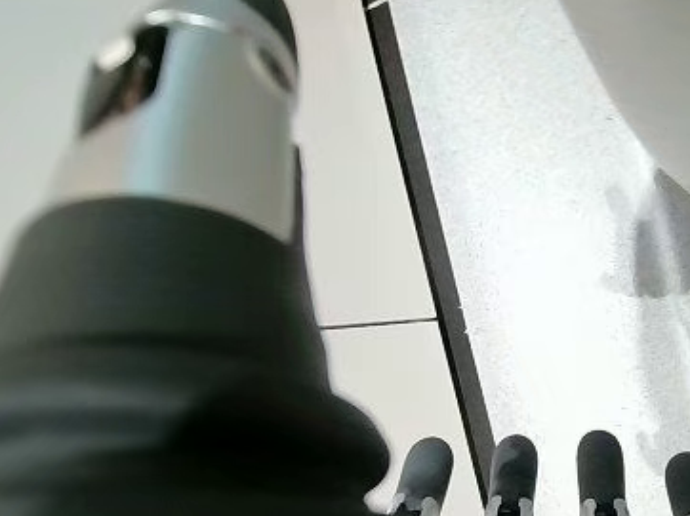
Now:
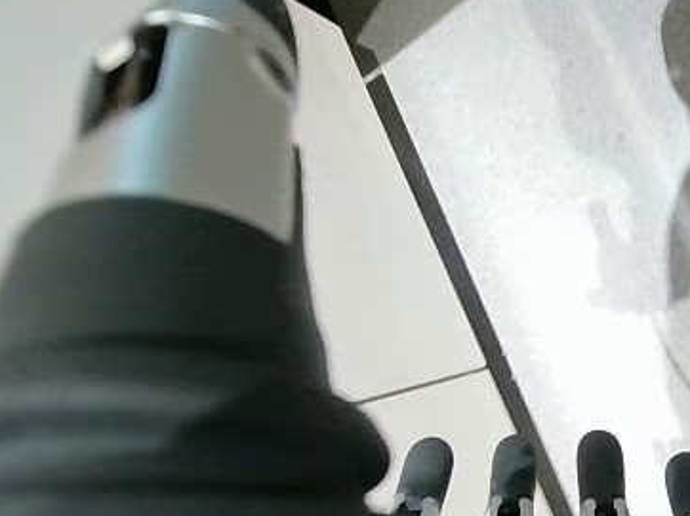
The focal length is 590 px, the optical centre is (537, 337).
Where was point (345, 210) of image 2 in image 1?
[315, 138]
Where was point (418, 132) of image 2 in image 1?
[413, 70]
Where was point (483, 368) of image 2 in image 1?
[431, 318]
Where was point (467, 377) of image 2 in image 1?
[411, 325]
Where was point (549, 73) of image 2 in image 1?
[552, 36]
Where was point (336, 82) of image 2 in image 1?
[331, 6]
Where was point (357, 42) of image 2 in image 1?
out of view
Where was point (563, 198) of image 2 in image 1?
[543, 166]
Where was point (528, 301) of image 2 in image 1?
[493, 262]
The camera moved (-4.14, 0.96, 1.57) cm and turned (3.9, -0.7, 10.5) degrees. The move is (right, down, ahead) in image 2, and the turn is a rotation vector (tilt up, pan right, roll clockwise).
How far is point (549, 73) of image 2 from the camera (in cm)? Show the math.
In image 1: (552, 36)
Lens distortion: small
Without the rotation = (552, 36) rotated by (-3.9, 0.7, -10.5) degrees = (509, 86)
Parallax in x = 509 − 549 = -40 px
Pixels from centre = 509 − 537 = -28 px
Depth = (focal length × move right − pixels from centre × move ahead) ÷ parallax = (590 × (-4.14) − (-28) × 1.57) ÷ (-40) = (-2442.6 − (-43.96)) ÷ (-40) = -2398.64 ÷ (-40) = 60.0 cm
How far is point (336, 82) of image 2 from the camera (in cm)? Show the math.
In image 1: (331, 6)
Lens distortion: too large to triangulate
Depth ≈ 53.3 cm
